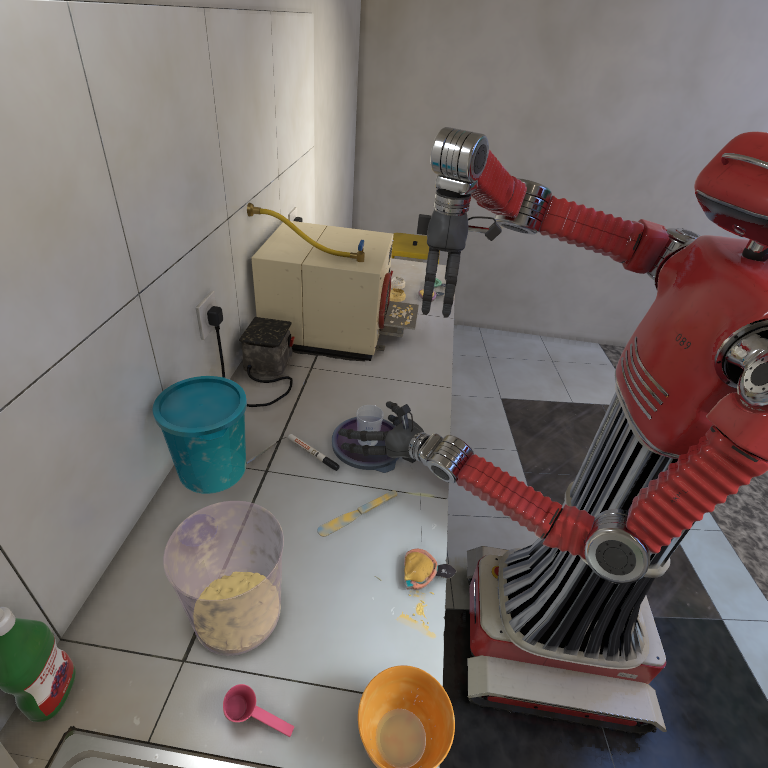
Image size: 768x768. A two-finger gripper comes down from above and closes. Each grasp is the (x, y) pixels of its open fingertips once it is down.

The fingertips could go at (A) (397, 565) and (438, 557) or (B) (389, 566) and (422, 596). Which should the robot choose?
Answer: A

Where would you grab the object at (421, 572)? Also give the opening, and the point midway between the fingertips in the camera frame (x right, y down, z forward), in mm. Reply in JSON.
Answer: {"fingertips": [[400, 556], [433, 585]], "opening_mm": 80, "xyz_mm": [60, 344, 902]}

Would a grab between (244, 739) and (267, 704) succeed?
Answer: Yes

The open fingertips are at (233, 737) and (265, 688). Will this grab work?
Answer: Yes

